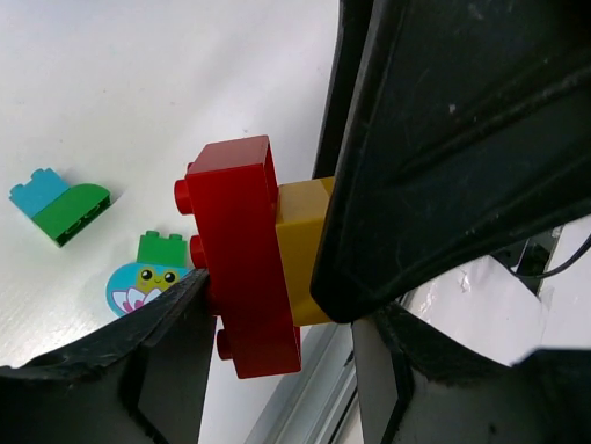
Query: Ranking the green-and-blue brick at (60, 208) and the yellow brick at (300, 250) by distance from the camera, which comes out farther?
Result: the green-and-blue brick
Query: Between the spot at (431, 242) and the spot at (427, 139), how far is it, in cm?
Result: about 2.1cm
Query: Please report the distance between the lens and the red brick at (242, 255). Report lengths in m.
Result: about 0.118m
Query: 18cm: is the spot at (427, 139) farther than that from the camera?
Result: no
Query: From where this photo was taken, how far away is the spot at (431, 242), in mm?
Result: about 93mm
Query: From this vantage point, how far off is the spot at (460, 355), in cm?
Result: about 7.9cm
